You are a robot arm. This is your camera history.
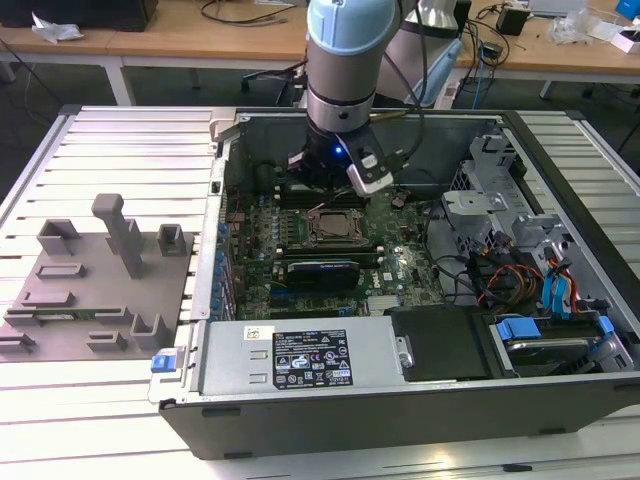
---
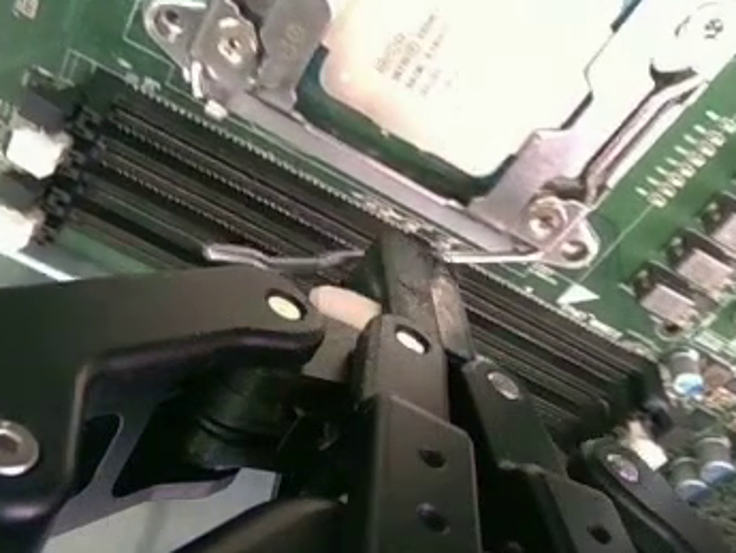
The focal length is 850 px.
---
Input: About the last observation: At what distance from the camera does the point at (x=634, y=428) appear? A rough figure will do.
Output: 0.20 m
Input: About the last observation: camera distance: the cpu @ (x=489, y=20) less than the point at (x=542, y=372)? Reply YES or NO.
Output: YES
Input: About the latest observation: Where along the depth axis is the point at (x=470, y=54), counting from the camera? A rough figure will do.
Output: 0.15 m
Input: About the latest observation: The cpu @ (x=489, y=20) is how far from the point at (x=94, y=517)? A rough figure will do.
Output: 0.10 m
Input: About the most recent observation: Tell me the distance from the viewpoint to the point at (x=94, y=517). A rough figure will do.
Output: 0.09 m
